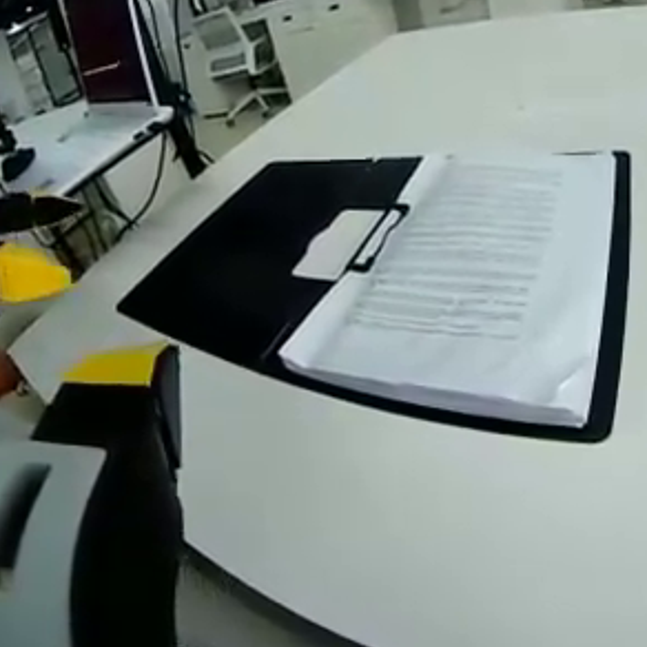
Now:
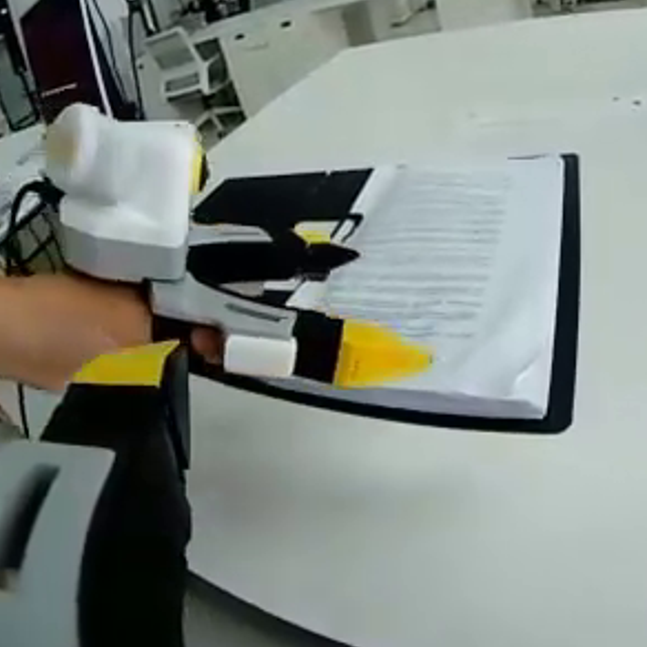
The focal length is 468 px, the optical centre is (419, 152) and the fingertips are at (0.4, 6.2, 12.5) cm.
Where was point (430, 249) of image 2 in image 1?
[477, 244]
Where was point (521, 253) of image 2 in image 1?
[569, 253]
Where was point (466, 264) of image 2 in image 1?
[513, 262]
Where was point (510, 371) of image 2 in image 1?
[554, 377]
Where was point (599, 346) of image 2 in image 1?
[645, 357]
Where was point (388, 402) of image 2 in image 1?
[428, 401]
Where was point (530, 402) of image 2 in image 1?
[571, 410]
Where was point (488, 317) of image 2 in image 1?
[533, 319]
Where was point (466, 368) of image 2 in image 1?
[508, 372]
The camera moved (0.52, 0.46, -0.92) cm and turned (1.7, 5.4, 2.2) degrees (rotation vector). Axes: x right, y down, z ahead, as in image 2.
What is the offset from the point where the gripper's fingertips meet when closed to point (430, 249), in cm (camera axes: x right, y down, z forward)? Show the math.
Same point in image 1: (477, 244)
Lens distortion: small
Corrected for the turn = (477, 244) rotated by (-1.7, -5.4, -2.2) degrees = (437, 256)
Disparity in x = 437 − 430 = 7 px, too small to triangulate
Depth ≈ 38.9 cm
Right of the camera ≈ 1.0 cm
Down from the camera ≈ 8.2 cm
Offset = (right, down, depth) − fingertips = (1.0, 8.2, 38.9) − (0.4, 6.2, 12.5) = (0.6, 2.0, 26.4) cm
Would the fingertips close on that exact spot? no
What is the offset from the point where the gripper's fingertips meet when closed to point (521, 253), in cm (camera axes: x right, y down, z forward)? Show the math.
Same point in image 1: (569, 253)
Lens distortion: small
Corrected for the turn = (569, 253) rotated by (-1.7, -5.4, -2.2) degrees = (526, 260)
Disparity in y = 260 − 253 = 7 px, too small to triangulate
Depth ≈ 35.8 cm
Right of the camera ≈ 8.1 cm
Down from the camera ≈ 8.0 cm
Offset = (right, down, depth) − fingertips = (8.1, 8.0, 35.8) − (0.4, 6.2, 12.5) = (7.7, 1.8, 23.3) cm
Would the fingertips close on that exact spot? no
